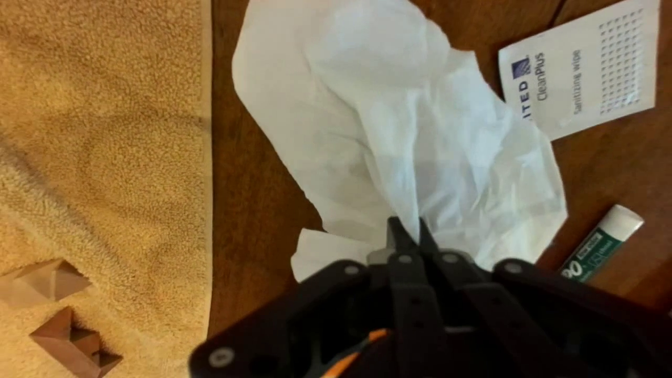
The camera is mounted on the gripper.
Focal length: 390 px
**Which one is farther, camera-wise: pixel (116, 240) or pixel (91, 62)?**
pixel (116, 240)

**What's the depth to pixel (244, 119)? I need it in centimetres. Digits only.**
21.8

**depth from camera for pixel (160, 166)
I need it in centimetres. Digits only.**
22.5

